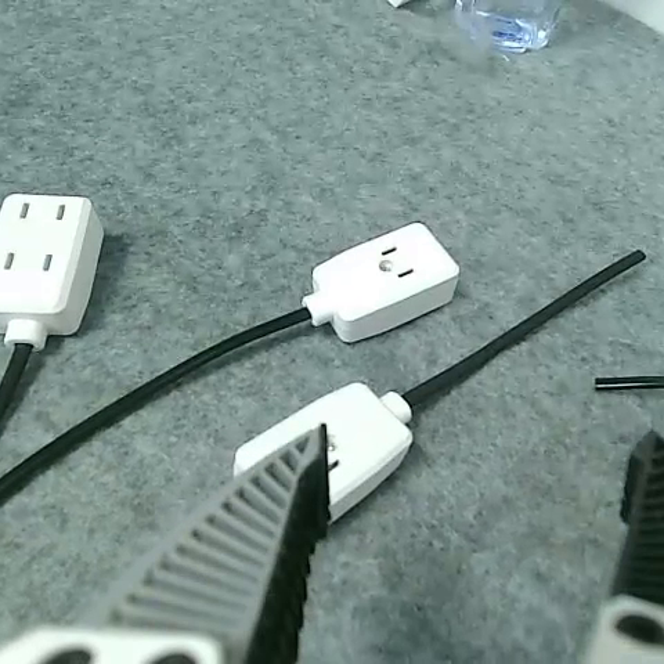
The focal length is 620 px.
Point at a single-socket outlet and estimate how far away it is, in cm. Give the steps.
Location: (382, 281)
Edge pixels: (312, 315), (448, 254)
Span in pixels = √((448 − 312)² + (315 − 254)²) = 149 px
Physical span ≈ 5.5 cm
Depth = focal length × physical span / span in pixels = 620 × 5.5 / 149 = 22.9 cm
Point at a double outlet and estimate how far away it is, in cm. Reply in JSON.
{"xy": [39, 264], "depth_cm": 20.5}
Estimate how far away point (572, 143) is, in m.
0.320
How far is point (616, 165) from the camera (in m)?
0.314
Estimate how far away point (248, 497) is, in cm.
10.0
